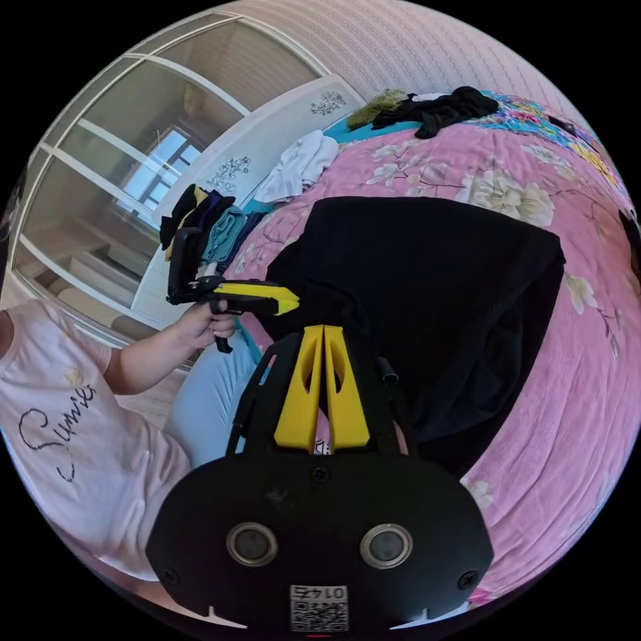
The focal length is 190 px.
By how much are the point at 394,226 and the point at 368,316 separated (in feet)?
0.488

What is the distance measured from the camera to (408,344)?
0.177m

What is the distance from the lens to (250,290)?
0.228m

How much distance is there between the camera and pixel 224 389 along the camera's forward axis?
39.5 cm

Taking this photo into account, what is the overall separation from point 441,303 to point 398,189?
0.965 feet

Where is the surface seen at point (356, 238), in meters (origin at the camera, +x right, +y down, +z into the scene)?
(0.057, -0.144, 0.284)

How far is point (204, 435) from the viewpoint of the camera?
0.310 metres

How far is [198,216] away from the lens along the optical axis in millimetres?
555

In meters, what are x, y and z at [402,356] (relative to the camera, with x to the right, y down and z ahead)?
(0.082, 0.030, 0.178)

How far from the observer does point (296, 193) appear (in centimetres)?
53.9

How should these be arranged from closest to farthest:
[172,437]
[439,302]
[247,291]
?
1. [439,302]
2. [247,291]
3. [172,437]

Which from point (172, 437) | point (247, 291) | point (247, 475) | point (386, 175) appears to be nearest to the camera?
point (247, 475)

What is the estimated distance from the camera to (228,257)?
0.665 metres

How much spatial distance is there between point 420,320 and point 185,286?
0.303m

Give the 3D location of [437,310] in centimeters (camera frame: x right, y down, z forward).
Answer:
(11.9, -1.7, 17.0)

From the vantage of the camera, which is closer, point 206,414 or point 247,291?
point 247,291

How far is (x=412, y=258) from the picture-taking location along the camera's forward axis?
0.682 feet

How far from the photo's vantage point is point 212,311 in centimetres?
22.8

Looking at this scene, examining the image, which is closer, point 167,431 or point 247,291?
point 247,291

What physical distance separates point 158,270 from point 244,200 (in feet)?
2.475

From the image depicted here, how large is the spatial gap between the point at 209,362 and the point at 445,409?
1.619 ft

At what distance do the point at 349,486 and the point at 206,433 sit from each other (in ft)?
1.363
